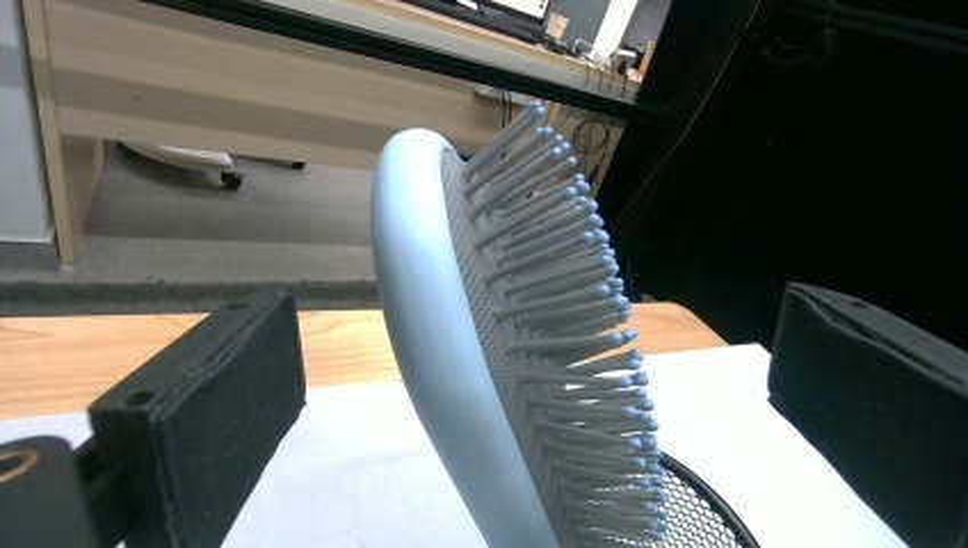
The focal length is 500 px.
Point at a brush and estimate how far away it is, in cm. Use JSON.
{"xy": [505, 302], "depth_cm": 7.6}
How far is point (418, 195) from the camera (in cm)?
7.6
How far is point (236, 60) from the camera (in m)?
1.07
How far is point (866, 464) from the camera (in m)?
0.07
